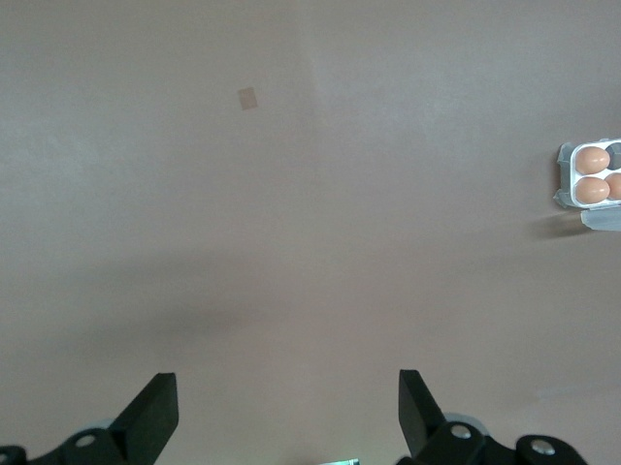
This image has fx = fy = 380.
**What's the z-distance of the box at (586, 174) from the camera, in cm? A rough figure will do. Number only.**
57

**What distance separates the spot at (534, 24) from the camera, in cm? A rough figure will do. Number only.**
56

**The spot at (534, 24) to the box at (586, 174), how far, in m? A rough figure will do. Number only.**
0.24

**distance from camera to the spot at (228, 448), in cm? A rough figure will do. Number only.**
65

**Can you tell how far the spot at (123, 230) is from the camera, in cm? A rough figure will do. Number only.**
58

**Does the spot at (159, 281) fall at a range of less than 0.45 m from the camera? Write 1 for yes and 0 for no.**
0

